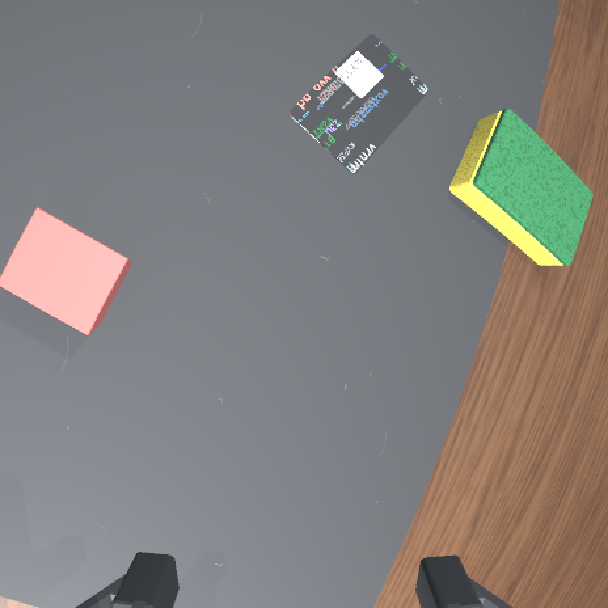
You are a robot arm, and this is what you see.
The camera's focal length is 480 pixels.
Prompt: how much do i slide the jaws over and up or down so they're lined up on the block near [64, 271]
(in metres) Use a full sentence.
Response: In the wrist camera view, aligning the jaws with the block near [64, 271] takes a move of 0.098 m to the left and 0.075 m up.

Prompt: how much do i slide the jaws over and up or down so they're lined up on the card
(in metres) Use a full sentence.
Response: In the wrist camera view, aligning the jaws with the card takes a move of 0.037 m to the right and 0.173 m up.

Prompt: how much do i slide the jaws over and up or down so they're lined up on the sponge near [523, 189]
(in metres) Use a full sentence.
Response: In the wrist camera view, aligning the jaws with the sponge near [523, 189] takes a move of 0.143 m to the right and 0.125 m up.

